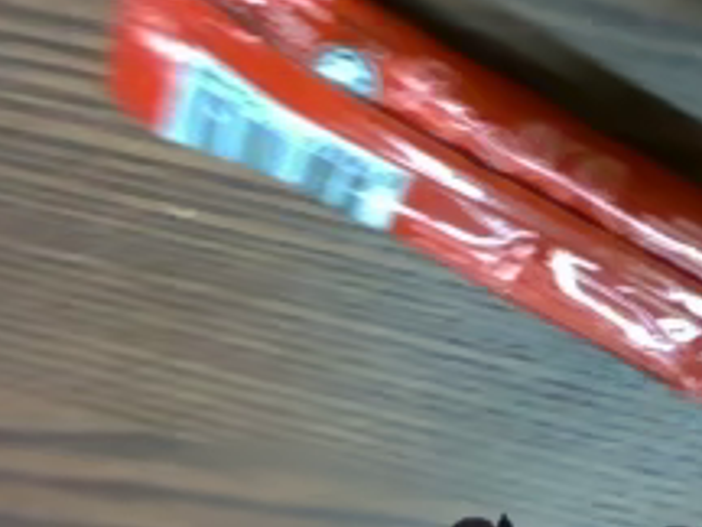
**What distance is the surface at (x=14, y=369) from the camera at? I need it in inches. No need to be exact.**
It's roughly 8 inches from the lens.

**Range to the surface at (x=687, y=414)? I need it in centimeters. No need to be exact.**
Approximately 15 centimeters.

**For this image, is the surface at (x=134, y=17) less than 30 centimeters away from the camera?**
yes

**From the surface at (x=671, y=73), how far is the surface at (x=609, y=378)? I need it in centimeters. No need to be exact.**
~5 centimeters

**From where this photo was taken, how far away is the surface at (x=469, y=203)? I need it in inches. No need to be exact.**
Somewhere near 5 inches.

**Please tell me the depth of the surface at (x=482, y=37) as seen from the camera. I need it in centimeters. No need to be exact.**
Depth: 13 centimeters.

